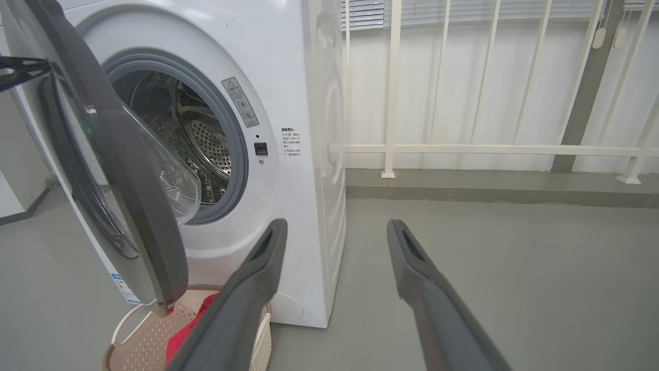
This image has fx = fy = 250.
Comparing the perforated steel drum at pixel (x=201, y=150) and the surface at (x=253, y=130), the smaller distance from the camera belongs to the surface at (x=253, y=130).
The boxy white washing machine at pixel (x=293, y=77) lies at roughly 36.7 cm from the camera.
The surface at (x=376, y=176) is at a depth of 136.8 cm.
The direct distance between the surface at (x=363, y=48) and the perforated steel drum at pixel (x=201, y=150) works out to 87.4 cm.
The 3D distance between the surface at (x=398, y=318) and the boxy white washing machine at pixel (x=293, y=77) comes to 60.8 cm.
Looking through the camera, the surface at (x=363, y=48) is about 117.6 cm away.
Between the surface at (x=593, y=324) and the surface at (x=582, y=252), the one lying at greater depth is the surface at (x=582, y=252).
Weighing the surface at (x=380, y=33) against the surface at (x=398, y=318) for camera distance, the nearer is the surface at (x=398, y=318).
